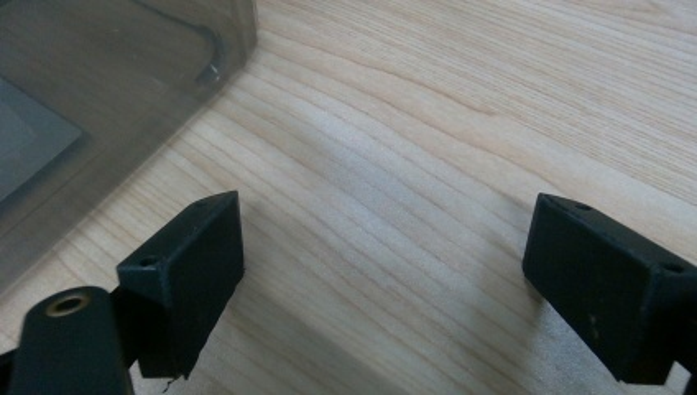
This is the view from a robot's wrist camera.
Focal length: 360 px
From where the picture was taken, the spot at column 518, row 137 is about 5 inches away.
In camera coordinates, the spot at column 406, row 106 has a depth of 5 inches.
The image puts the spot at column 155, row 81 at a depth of 5 inches.
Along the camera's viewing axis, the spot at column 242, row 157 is 5 inches out.
